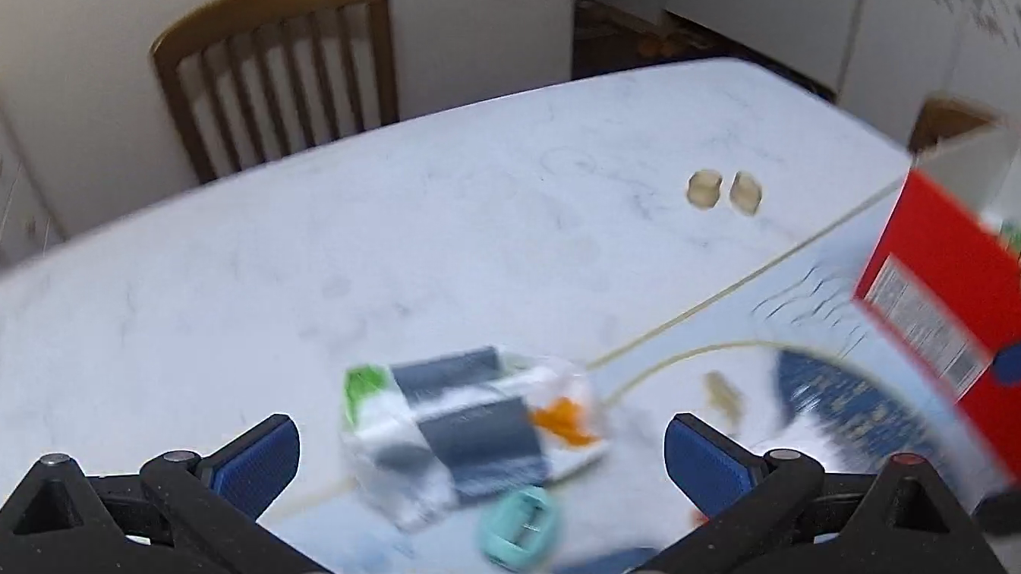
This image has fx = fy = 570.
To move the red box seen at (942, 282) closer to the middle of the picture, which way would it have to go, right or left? left
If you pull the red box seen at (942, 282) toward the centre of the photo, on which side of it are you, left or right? left
